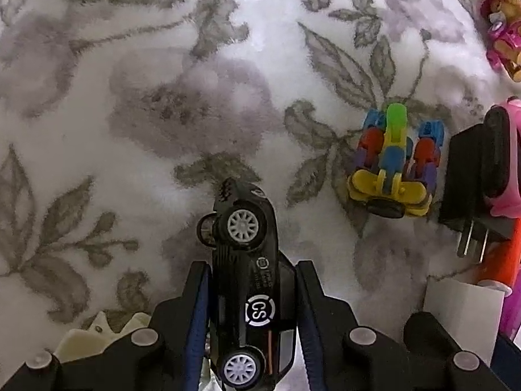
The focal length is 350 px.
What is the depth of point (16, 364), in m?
0.114
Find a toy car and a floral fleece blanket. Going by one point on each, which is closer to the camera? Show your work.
Toy car: at (247, 292), depth ≈ 10.2 cm
Floral fleece blanket: at (79, 31), depth ≈ 14.9 cm
Compare the depths: 10.2 < 14.9
Closer: toy car
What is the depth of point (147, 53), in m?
0.153
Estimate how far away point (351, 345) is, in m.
0.076
